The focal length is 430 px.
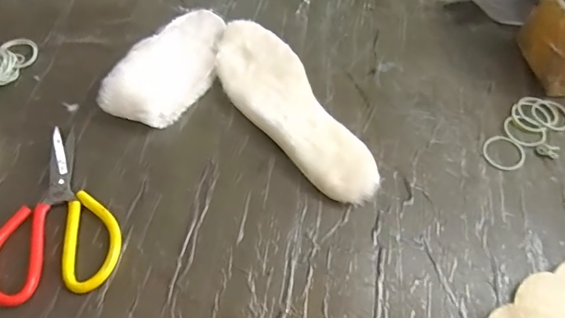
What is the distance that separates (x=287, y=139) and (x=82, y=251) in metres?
0.229

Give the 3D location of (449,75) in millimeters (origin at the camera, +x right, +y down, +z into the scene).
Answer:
(201, -100, 519)

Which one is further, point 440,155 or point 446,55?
point 446,55

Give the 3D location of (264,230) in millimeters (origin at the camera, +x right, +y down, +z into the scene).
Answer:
(-18, 69, 417)

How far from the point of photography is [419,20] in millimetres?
570

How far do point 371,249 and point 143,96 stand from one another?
0.287 metres

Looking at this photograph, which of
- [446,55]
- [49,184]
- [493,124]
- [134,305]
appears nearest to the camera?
[134,305]

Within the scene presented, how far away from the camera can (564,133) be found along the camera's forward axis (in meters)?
0.469

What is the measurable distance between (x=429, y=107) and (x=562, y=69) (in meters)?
0.139

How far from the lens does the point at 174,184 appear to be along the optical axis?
17.58 inches

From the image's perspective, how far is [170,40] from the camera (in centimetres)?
50.7

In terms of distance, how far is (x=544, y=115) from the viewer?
0.480m

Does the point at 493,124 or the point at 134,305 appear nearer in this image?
the point at 134,305

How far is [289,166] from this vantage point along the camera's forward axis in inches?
17.87

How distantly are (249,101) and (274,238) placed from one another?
16.0 centimetres

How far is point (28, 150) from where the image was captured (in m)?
0.470

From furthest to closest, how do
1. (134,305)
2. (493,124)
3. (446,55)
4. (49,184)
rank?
(446,55), (493,124), (49,184), (134,305)

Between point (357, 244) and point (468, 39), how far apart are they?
32.1 cm

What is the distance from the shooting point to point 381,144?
0.469m

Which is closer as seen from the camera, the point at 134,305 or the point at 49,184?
the point at 134,305

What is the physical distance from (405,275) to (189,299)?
19.6cm

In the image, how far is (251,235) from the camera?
41.4 centimetres

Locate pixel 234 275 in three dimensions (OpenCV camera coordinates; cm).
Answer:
(-4.4, 10.7, 39.3)
